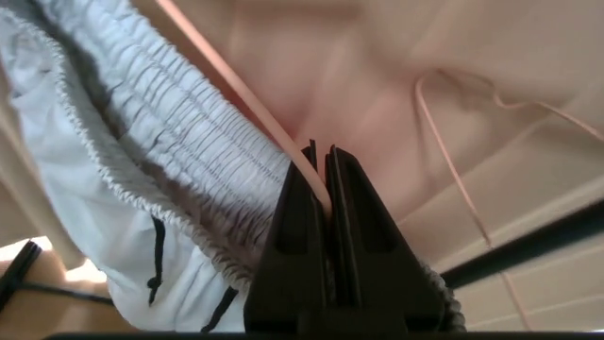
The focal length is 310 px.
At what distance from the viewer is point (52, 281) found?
85.5 centimetres

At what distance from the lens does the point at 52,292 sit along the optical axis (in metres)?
0.84

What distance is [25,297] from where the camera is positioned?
2.693ft
